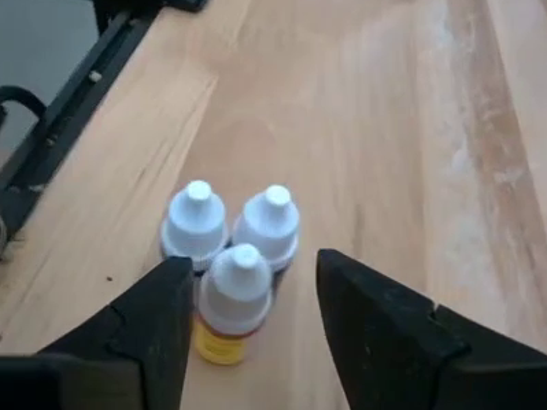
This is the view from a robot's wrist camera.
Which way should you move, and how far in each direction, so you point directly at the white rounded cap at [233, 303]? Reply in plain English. Shift it 0.006 meters left and 0.005 meters down.
